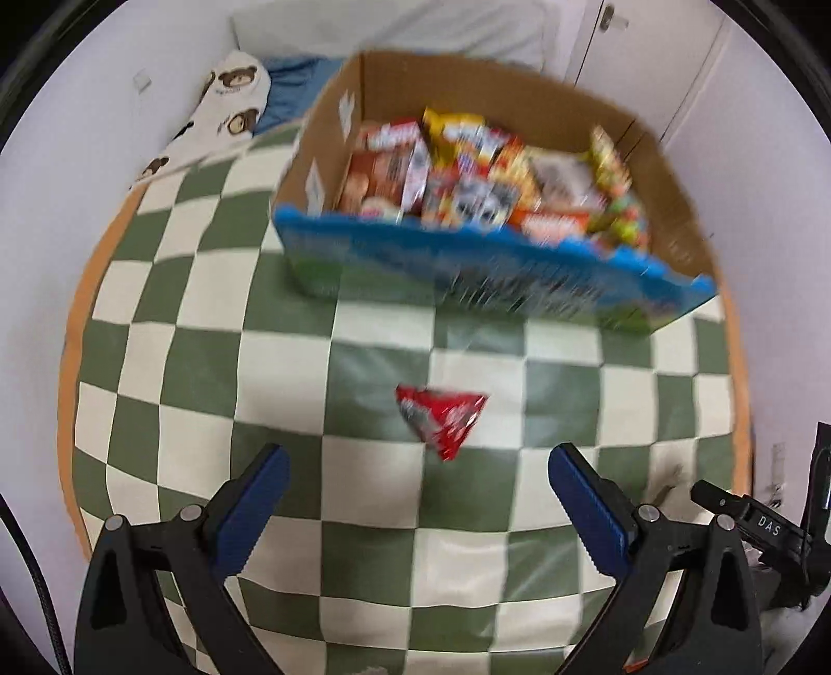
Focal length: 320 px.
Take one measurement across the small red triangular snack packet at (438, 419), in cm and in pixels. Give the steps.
Real size ≈ 4.4 cm
Opposite edges: (435, 449), (442, 391)
Size in pixels = √((442 − 435)² + (449 − 391)²) = 58 px
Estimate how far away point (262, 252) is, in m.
0.25
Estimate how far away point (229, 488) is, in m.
0.07
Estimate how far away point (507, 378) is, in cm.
24.7
